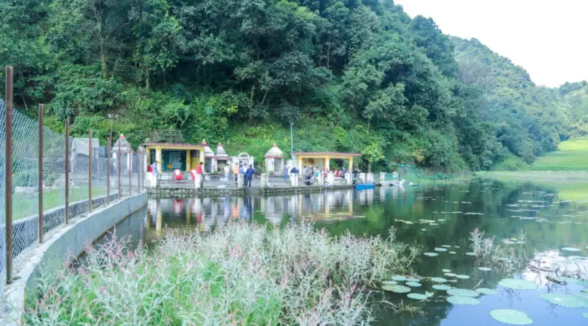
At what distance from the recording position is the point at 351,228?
11.9 m

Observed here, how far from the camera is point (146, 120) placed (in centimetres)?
3569

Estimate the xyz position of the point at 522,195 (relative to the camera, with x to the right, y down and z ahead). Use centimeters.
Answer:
(1349, 191, 2558)

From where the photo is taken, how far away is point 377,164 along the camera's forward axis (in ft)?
142

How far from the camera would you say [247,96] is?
137 feet

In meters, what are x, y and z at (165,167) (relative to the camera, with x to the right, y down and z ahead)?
(-10.26, 0.39, 34.59)

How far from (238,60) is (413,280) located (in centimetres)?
3569

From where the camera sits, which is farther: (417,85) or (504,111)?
(504,111)

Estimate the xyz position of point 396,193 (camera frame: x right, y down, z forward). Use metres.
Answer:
(6.51, 1.92, 27.41)

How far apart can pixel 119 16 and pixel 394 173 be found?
28.0m

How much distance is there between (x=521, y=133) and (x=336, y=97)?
1761 inches

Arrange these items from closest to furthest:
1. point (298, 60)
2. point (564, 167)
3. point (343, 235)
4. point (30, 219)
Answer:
point (30, 219), point (343, 235), point (298, 60), point (564, 167)

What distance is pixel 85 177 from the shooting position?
9.52 m

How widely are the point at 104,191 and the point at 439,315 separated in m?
9.22

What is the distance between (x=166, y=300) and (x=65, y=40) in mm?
38795

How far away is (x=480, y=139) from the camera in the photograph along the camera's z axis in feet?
197

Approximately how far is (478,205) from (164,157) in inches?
952

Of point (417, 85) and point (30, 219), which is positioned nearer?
point (30, 219)

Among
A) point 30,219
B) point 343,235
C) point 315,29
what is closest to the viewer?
point 30,219

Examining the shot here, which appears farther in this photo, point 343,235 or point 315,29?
point 315,29

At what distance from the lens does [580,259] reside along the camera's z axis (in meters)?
8.50

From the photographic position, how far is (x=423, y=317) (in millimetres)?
5453

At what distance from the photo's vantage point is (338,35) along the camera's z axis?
49.3 meters
